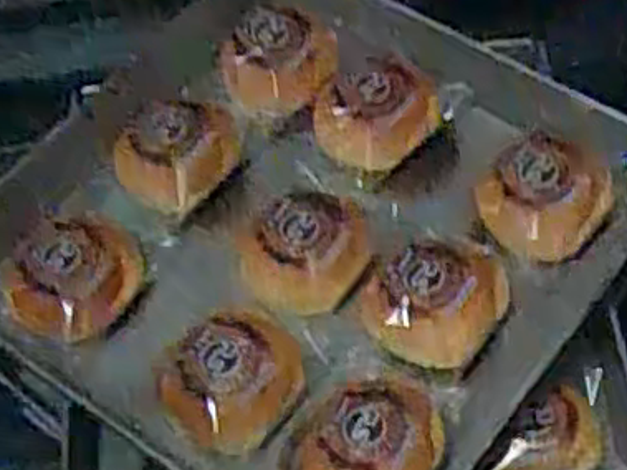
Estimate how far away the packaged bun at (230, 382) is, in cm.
75.3
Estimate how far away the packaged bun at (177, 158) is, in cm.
84.8
